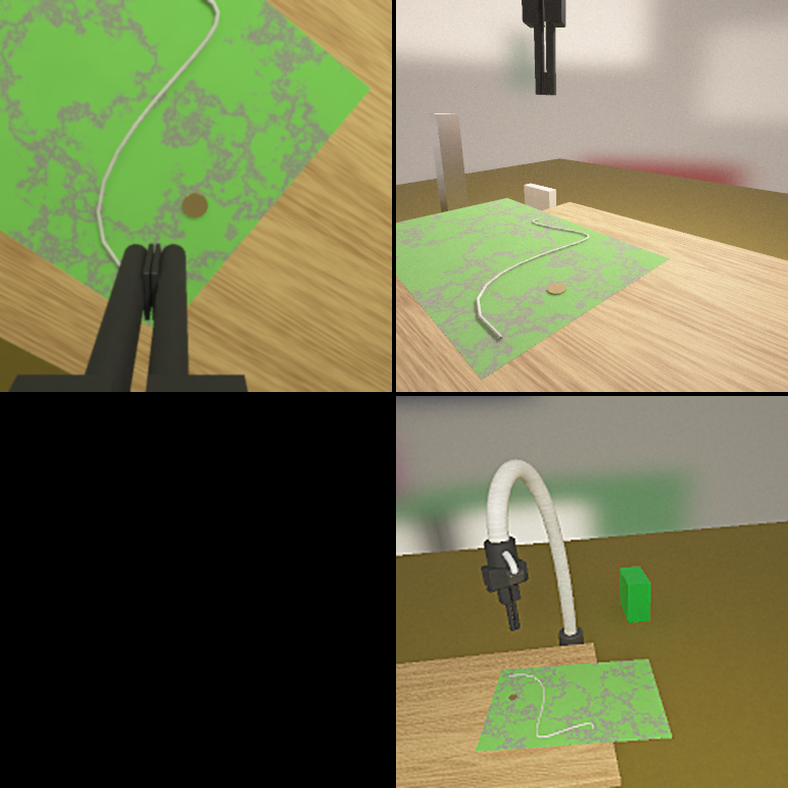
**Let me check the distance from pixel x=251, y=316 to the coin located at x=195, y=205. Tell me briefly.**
136 mm

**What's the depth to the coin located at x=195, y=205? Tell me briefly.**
About 413 mm from the camera.

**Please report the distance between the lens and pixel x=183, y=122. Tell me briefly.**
I'd estimate 393 mm.

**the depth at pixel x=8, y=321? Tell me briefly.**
Maybe 446 mm.

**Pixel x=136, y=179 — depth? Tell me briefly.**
Somewhere near 406 mm.

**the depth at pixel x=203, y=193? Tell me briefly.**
I'd estimate 412 mm.

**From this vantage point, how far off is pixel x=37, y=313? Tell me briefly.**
444 mm, roughly.

